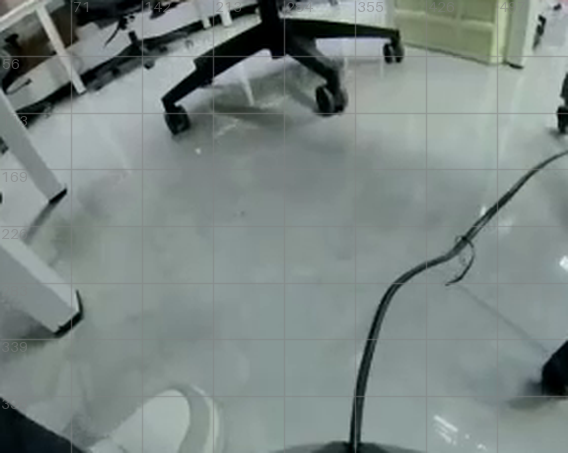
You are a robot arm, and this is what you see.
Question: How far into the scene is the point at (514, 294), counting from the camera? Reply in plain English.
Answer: The camera is separated from the point at (514, 294) by 24.0 cm.

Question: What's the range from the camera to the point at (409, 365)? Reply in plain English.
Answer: Relative to the camera, the point at (409, 365) sits at a depth of 22.4 cm.

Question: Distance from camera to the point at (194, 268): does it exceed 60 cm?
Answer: no

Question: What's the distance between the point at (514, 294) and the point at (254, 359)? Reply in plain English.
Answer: The point at (514, 294) and the point at (254, 359) sit about 27.0 cm from each other.

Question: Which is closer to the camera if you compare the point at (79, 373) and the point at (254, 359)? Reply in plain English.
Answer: Checking the point at (79, 373) against the point at (254, 359), the one with less depth is the point at (254, 359).

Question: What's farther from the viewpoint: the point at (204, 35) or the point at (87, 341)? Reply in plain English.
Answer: Ranking the point at (204, 35) and the point at (87, 341) by depth, the farther comes out as the point at (204, 35).

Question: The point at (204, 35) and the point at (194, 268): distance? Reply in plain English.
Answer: The direct distance between the point at (204, 35) and the point at (194, 268) works out to 222.6 cm.

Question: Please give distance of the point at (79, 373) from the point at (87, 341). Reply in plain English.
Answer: distance from the point at (79, 373) to the point at (87, 341) is roughly 4.3 cm

